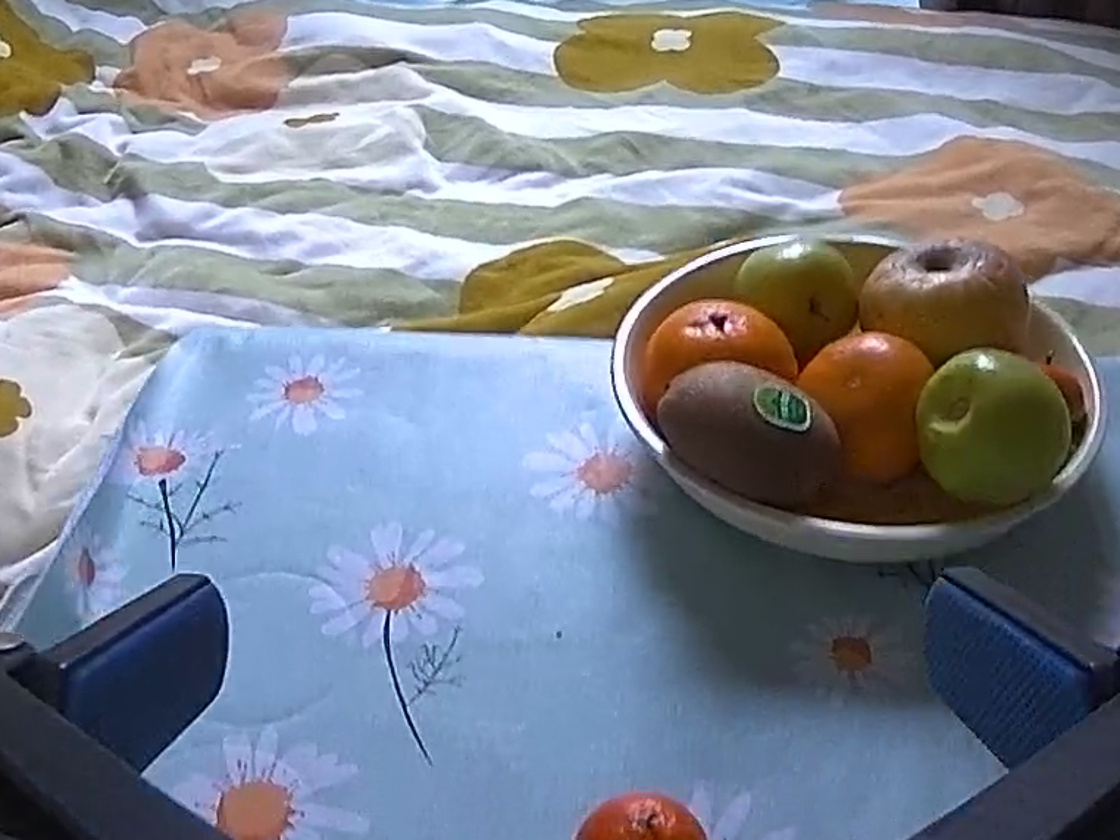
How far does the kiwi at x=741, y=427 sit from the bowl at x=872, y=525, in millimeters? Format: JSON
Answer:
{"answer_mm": 62}
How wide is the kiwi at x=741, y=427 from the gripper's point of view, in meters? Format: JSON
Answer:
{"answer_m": 0.042}
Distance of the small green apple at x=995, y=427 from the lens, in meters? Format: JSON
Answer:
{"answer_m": 0.346}
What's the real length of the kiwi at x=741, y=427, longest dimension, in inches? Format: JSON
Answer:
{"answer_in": 2.6}
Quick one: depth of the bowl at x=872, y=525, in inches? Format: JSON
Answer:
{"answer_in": 14.8}
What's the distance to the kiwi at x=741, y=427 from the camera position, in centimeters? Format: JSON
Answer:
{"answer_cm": 36.6}
